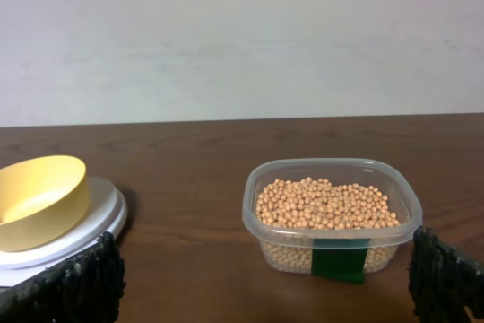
Suppose the lens faces north horizontally: is the white scale at 5,268 more to the west or east of the image centre?
west
Does the part of the white scale at 5,268 lie within pixel columns 0 to width / 2?
yes
If this photo were rotated 180 degrees, would the pale-yellow bowl at 33,198 end up right of centre?
yes
Does the pale-yellow bowl at 33,198 come before or after the image centre in a left-to-right scan?
before
